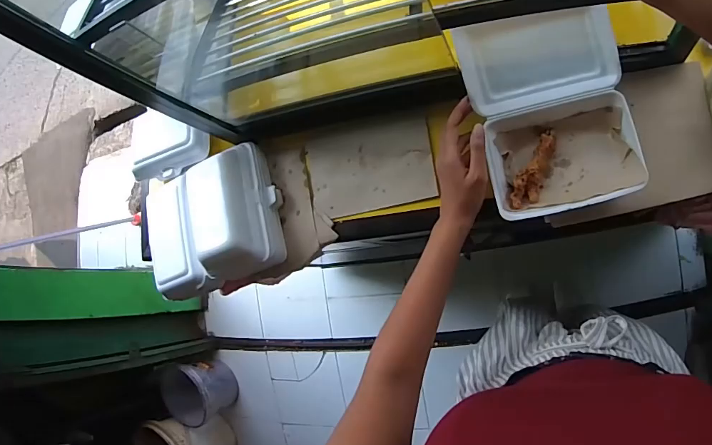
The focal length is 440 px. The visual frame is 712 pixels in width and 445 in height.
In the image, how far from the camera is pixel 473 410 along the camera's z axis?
27.8cm

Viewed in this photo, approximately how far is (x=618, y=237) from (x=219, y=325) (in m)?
1.556

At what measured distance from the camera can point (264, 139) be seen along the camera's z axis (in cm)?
67.0

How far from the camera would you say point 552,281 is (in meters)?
1.269

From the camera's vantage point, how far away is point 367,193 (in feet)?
1.959

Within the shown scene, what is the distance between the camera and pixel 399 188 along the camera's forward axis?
57.8cm

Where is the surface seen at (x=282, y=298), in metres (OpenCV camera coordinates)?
(-0.285, 0.287, 1.638)

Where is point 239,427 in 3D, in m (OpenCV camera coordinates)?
(-0.548, 0.881, 1.713)

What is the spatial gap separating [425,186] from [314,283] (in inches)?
42.92

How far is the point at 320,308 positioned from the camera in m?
1.598

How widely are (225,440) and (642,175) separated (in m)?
1.823

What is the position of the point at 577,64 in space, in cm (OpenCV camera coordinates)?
(26.8, -19.4, 46.4)

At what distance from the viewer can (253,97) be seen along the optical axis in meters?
0.652

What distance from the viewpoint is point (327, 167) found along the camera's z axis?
62.9cm

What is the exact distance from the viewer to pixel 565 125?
0.498 meters
